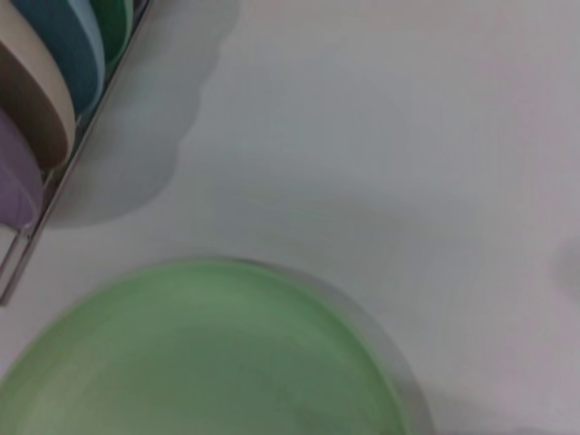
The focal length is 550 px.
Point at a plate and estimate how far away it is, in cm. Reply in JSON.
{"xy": [200, 358], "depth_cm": 27.2}
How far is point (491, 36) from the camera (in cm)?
30.5
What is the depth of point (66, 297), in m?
0.301
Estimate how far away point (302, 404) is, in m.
0.256
